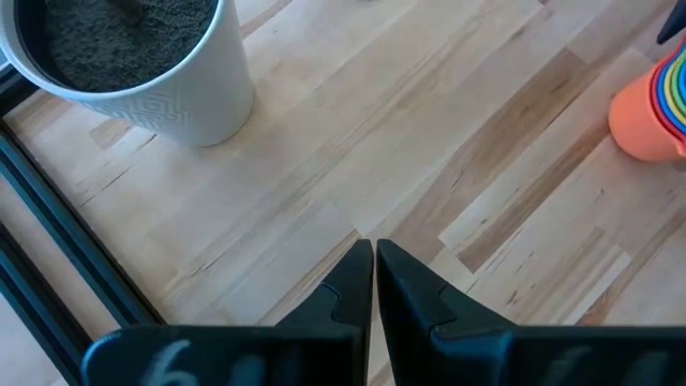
Q1. Pixel column 326, row 192 is how far from the camera?
A. 1.157m
B. 0.316m
C. 0.750m
D. 0.487m
A1. B

Q2. Can you tell how far pixel column 383, row 123 is from the camera?
A. 0.185m
B. 0.328m
C. 0.104m
D. 0.059m
A2. B

Q3. Checking: how far is pixel column 356, row 145 from my camera right now?
A. 0.324m
B. 0.711m
C. 1.560m
D. 0.148m
A3. A

